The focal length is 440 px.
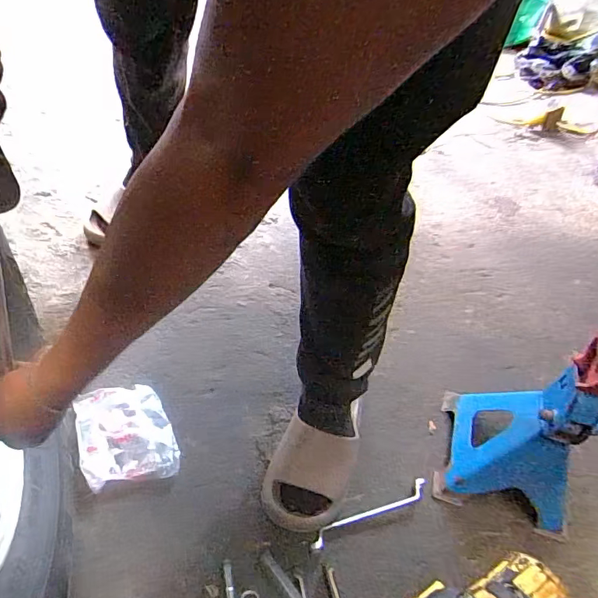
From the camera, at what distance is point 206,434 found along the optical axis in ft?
2.33

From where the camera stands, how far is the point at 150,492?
2.078 feet

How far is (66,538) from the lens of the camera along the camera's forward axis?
0.49m

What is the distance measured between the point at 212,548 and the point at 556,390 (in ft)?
1.69

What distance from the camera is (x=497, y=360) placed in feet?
2.98

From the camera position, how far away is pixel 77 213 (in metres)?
1.04

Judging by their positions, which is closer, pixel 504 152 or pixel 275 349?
pixel 275 349

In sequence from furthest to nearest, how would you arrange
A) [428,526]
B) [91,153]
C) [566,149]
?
[566,149] → [91,153] → [428,526]

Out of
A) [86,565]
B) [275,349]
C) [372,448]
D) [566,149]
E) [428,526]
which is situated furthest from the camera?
[566,149]

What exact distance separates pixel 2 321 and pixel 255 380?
50.1 cm

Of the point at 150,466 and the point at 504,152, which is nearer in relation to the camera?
the point at 150,466

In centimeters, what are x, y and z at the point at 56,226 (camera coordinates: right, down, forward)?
(-58.6, -17.1, 99.5)

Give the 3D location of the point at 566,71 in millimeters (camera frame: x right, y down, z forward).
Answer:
(845, -722, 1679)

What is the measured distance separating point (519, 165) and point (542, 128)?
178 millimetres

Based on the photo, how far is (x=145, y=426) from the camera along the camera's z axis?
0.69 m

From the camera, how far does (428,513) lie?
672 mm

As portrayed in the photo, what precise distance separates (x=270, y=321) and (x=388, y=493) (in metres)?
0.38

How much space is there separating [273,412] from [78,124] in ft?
3.03

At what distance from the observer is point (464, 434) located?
0.74 meters

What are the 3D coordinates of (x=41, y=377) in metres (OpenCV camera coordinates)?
(-0.212, 0.064, 0.325)

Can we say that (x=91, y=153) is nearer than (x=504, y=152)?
Yes

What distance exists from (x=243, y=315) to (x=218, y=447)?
0.928 ft

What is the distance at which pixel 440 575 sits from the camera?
600 mm
